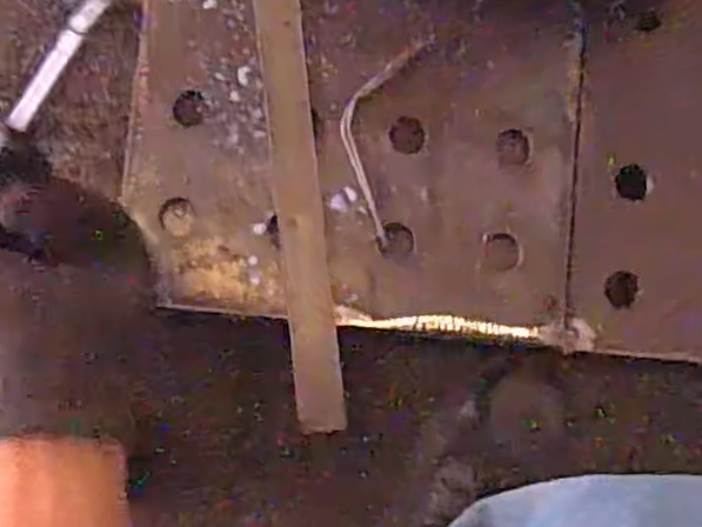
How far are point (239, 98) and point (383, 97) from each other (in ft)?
0.32

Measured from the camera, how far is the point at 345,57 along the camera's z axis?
22.98 inches

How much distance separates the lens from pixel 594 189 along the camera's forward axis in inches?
23.60

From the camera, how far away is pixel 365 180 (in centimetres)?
58.2

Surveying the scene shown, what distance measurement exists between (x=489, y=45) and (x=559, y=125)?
2.87 inches

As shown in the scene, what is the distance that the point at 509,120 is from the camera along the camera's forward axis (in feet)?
1.96

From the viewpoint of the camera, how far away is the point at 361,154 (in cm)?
58.1

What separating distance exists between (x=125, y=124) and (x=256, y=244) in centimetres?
12.0

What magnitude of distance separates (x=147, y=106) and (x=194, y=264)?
112 millimetres

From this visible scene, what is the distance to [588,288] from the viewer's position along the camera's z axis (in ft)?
1.96

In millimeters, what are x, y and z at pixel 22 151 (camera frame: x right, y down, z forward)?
(-212, -73, 540)

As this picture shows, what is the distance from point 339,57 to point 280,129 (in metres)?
0.06

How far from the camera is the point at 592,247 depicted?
1.959ft

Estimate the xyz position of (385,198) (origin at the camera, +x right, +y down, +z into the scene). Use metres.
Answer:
(0.023, -0.045, 0.585)

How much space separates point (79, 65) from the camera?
564 mm

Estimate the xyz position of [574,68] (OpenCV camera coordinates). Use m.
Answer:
(0.153, -0.134, 0.597)

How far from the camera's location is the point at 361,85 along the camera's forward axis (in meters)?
0.58

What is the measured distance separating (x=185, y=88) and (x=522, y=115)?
0.23 m
